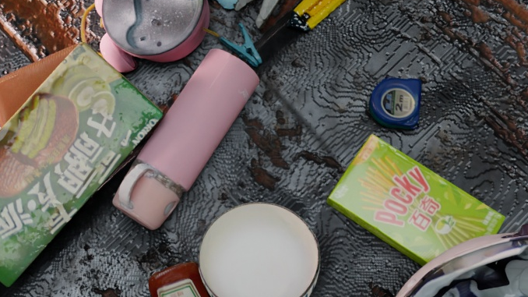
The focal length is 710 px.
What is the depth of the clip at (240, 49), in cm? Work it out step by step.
Opposite edges: (238, 25), (262, 62)
True size across the view ≈ 5.0 cm
Apparent size = √((262 - 238)² + (62 - 25)²) = 44 px
Depth = focal length × true size / apparent size = 710 × 5.0 / 44 = 80.7 cm
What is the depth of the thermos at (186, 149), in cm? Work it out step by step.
Opposite edges: (238, 57), (132, 219)
True size across the view ≈ 20.3 cm
Apparent size = √((238 - 132)² + (219 - 57)²) = 194 px
Depth = focal length × true size / apparent size = 710 × 20.3 / 194 = 74.3 cm
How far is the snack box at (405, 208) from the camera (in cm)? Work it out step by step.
Opposite edges: (360, 148), (496, 234)
True size across the view ≈ 16.4 cm
Apparent size = √((496 - 360)² + (234 - 148)²) = 161 px
Depth = focal length × true size / apparent size = 710 × 16.4 / 161 = 72.3 cm
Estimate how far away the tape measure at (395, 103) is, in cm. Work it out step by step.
Opposite edges: (368, 104), (420, 104)
True size across the view ≈ 5.6 cm
Apparent size = 420 - 368 = 52 px
Depth = focal length × true size / apparent size = 710 × 5.6 / 52 = 76.5 cm
